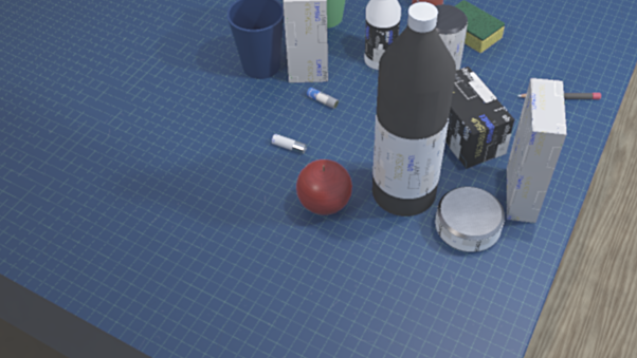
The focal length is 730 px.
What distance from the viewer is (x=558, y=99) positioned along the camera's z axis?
0.87m

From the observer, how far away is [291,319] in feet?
2.94

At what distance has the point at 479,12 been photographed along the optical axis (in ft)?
3.93

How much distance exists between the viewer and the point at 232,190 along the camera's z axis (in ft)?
3.35

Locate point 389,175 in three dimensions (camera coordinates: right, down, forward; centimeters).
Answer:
(9.0, -0.4, 93.1)

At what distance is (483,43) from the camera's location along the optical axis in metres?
1.17

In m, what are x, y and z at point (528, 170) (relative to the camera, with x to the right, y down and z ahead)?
(0.256, -0.010, 0.896)

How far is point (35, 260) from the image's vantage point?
95.6 cm

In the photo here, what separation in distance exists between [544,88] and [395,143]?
19.3cm

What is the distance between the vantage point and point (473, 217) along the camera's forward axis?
3.085 feet

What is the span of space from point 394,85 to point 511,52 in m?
0.45

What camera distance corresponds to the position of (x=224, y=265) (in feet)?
3.10

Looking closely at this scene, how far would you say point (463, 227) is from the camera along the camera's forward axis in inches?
36.63

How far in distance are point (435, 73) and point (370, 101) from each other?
12.84 inches

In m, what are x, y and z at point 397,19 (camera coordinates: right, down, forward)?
(0.119, -0.241, 1.097)
